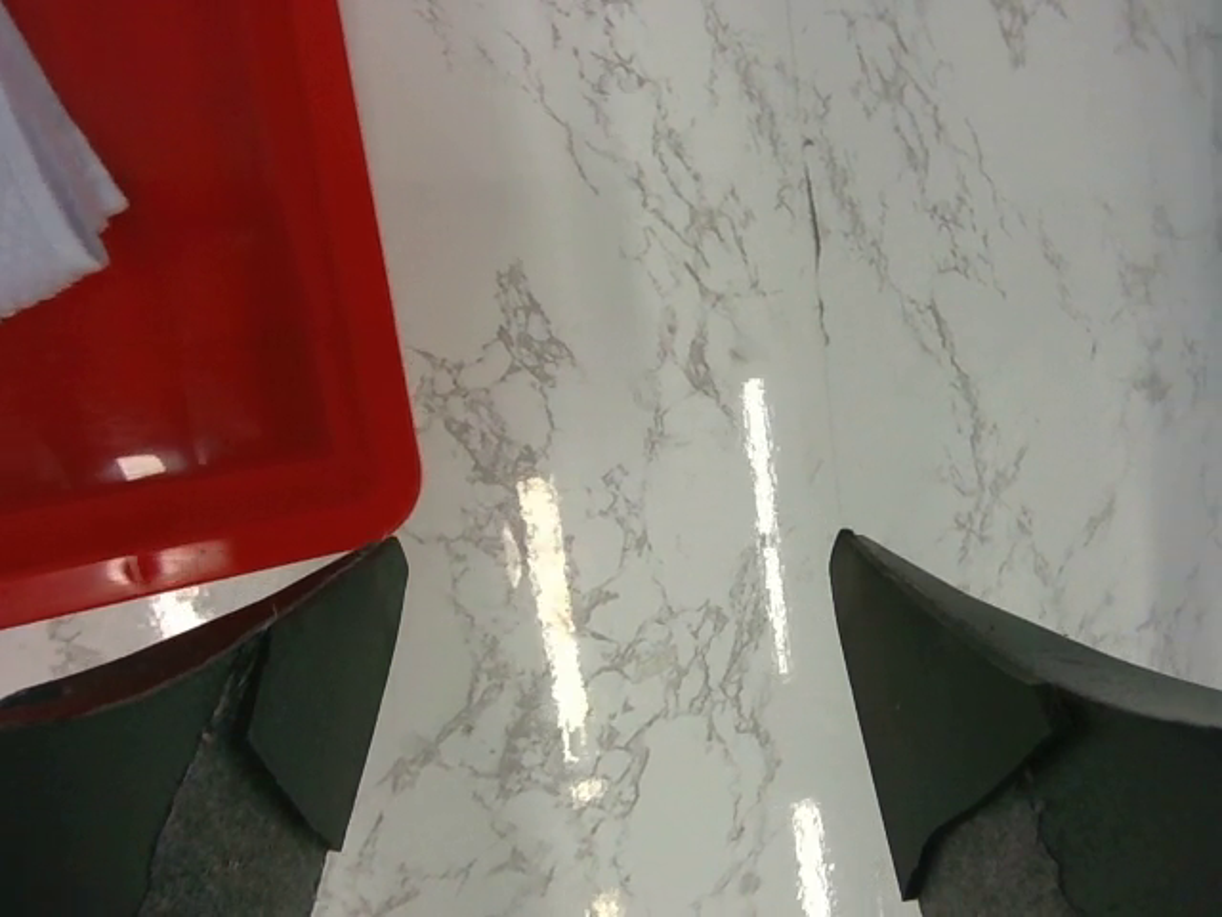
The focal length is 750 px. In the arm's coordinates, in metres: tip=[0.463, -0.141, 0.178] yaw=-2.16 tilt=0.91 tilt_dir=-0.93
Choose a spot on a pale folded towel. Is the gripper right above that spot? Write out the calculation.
Pale folded towel: pixel (42, 191)
Going straight down, the gripper lands at: (453, 494)
Error right in the picture: about -0.119 m
Error up in the picture: about 0.089 m
Picture right, in the arm's axes = (cos(yaw), sin(yaw)) = (cos(-2.16), sin(-2.16)) = (-0.556, -0.831)
Picture up, in the arm's axes = (-sin(yaw), cos(yaw)) = (0.831, -0.556)
Move = error right * picture right + error up * picture up = -0.119 * (-0.556, -0.831) + 0.089 * (0.831, -0.556) = (0.140, 0.049) m
Goal = tip + move = (0.463, -0.141) + (0.140, 0.049) = (0.603, -0.092) m
Distance to move = sqrt(0.140^2 + 0.049^2) = 0.148 m
Lined up (within 0.02 m)? 0.148 >= 0.02, so no
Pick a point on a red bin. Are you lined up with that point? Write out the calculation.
Red bin: pixel (230, 383)
Going straight down, the gripper lands at: (453, 494)
Error right in the picture: about -0.079 m
Error up in the picture: about 0.042 m
Picture right, in the arm's axes = (cos(yaw), sin(yaw)) = (cos(-2.16), sin(-2.16)) = (-0.556, -0.831)
Picture up, in the arm's axes = (-sin(yaw), cos(yaw)) = (0.831, -0.556)
Move = error right * picture right + error up * picture up = -0.079 * (-0.556, -0.831) + 0.042 * (0.831, -0.556) = (0.079, 0.042) m
Goal = tip + move = (0.463, -0.141) + (0.079, 0.042) = (0.542, -0.099) m
Distance to move = sqrt(0.079^2 + 0.042^2) = 0.089 m
Lined up (within 0.02 m)? 0.089 >= 0.02, so no
